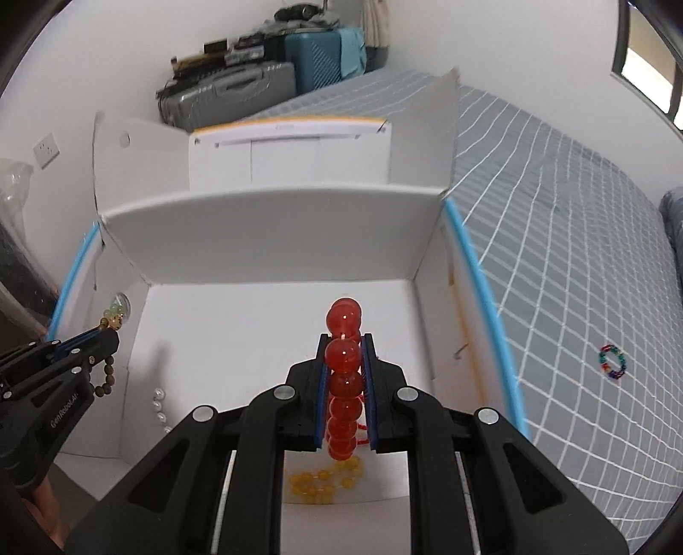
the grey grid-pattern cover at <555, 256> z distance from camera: 33.9 centimeters
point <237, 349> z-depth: 23.3 centimeters
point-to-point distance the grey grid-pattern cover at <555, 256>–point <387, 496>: 42.2 centimeters
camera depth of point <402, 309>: 26.7 centimeters
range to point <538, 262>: 32.7 centimeters
